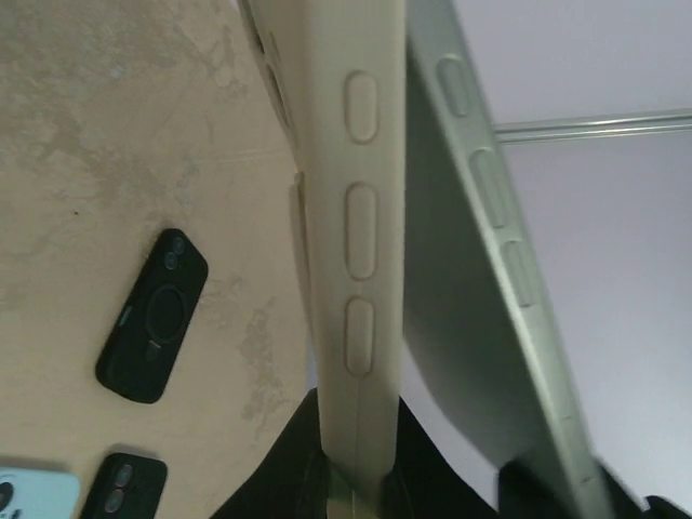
Relative to the camera, the phone case at [357, 216] sits at a depth of 0.05 m.
Looking through the camera, point [590, 148] is about 0.76 m away.
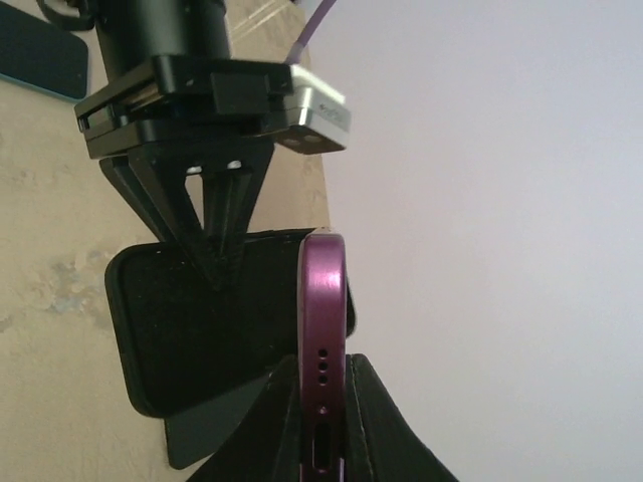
Relative to the camera, the purple phone at [322, 331] sits at a depth of 0.07 m.
Looking through the camera, point [576, 207] is about 0.48 m away.
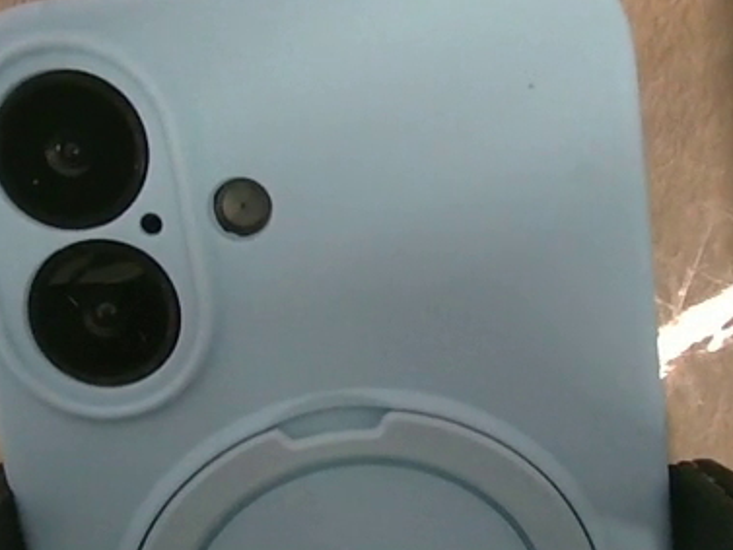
Relative to the camera, point [689, 502] sits at a depth of 0.08 m.
Looking through the camera, point [317, 76] is about 0.07 m away.
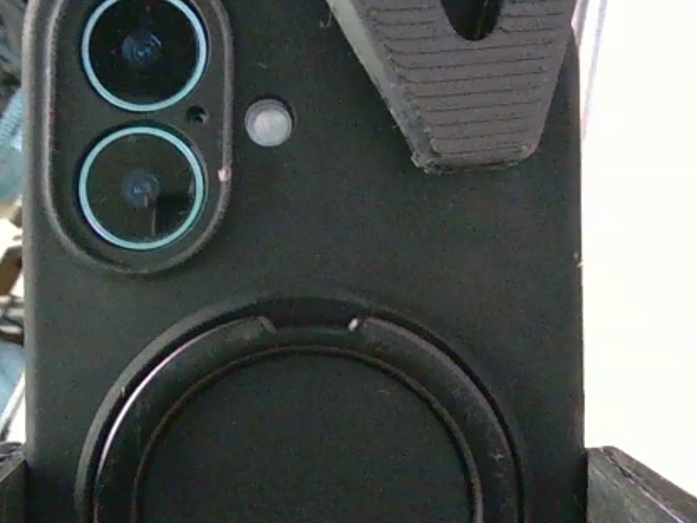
Relative to the camera, the black phone case at [320, 362] sits at a depth of 0.08 m.
Looking through the camera, point [156, 25] is about 0.08 m away.
